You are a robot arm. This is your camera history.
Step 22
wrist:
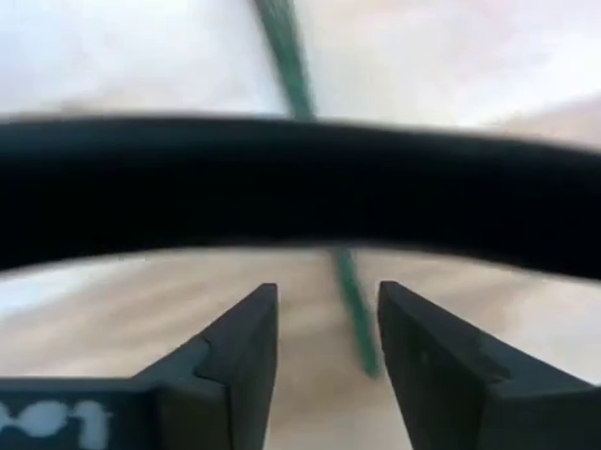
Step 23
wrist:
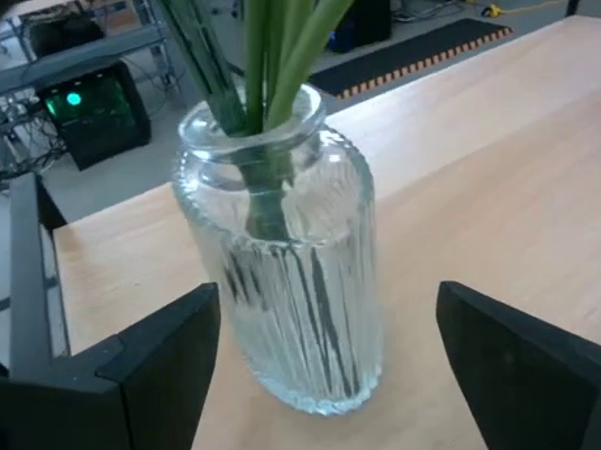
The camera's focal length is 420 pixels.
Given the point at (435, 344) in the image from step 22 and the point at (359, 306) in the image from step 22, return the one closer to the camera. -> The point at (435, 344) in the image from step 22.
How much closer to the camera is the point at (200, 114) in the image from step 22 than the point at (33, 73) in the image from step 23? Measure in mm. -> 2138 mm.
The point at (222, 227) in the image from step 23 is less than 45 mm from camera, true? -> No.
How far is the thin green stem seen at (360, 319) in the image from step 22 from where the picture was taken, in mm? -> About 120 mm.
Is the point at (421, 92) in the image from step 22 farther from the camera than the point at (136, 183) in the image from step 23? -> No.
